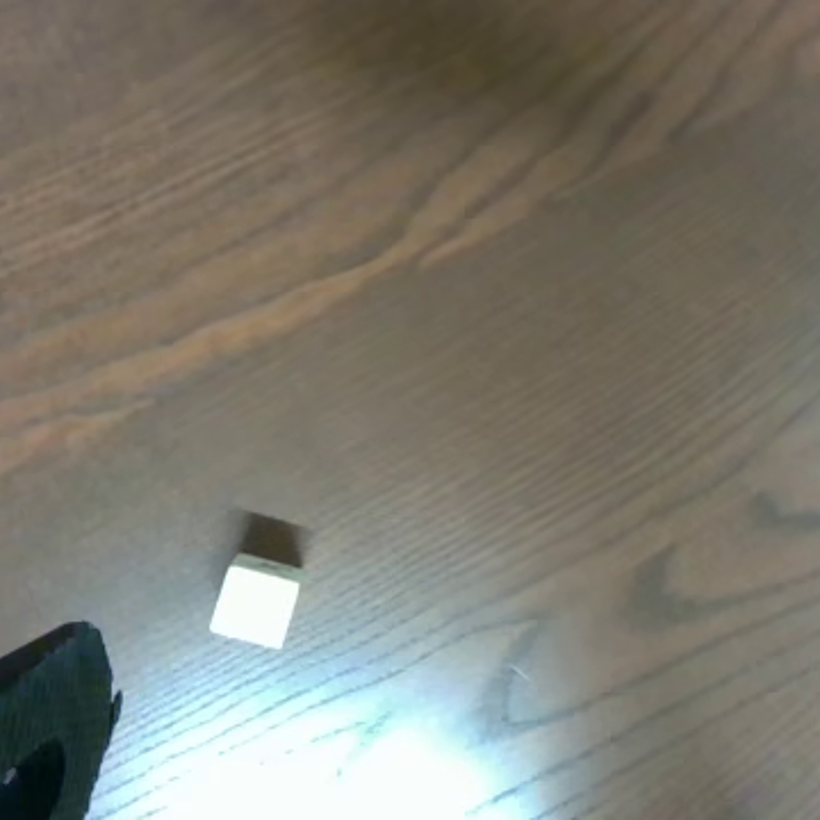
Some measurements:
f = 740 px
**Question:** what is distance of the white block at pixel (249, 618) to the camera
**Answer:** 12.3 inches

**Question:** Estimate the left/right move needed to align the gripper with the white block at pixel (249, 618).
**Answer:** 3.5 inches left

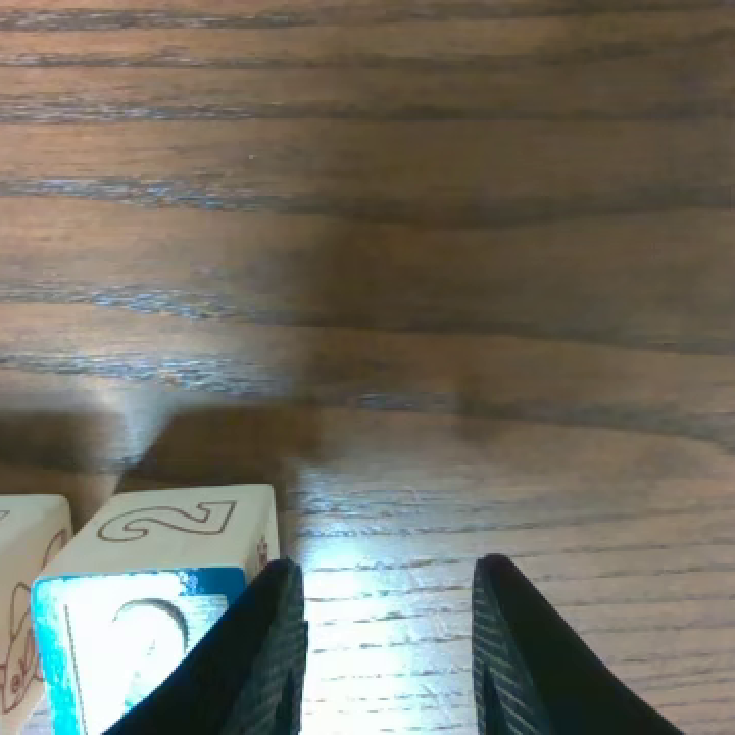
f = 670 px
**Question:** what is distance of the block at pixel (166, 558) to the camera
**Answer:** 3.7 inches

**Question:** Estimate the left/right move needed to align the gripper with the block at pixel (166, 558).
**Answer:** 1.2 inches left

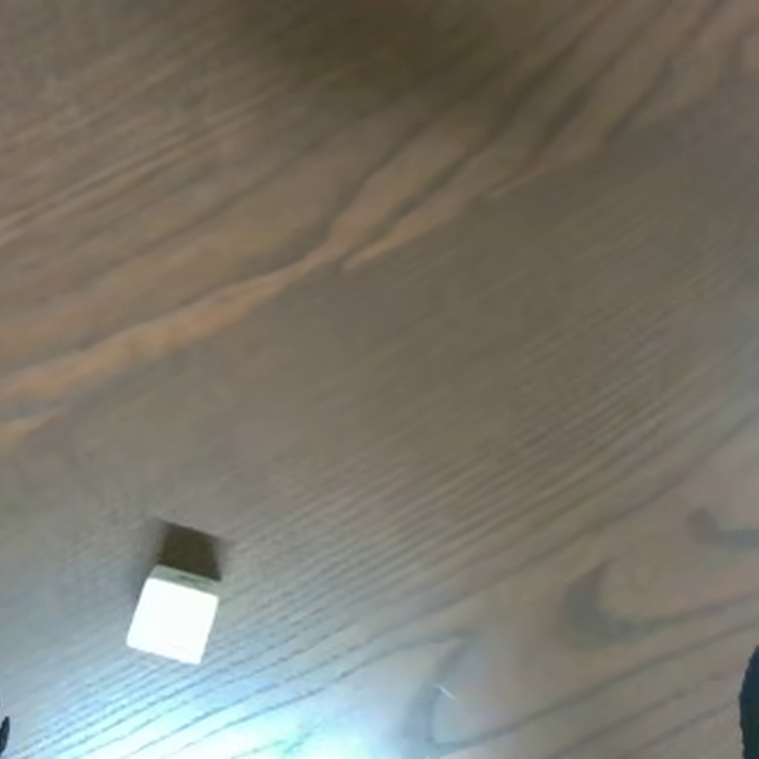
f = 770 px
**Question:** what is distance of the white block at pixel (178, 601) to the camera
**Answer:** 12.4 inches

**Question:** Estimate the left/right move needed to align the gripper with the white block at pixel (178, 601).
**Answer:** 2.9 inches left

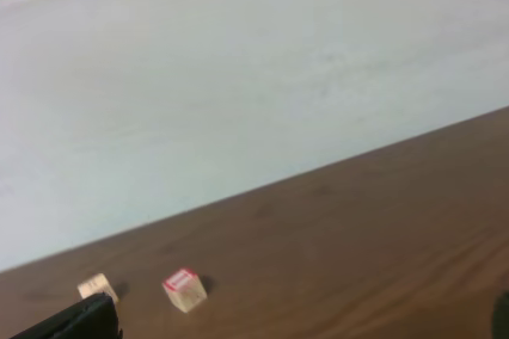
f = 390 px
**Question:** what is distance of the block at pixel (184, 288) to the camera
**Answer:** 15.8 inches

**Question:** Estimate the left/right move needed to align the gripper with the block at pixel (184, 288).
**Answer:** 4.7 inches left

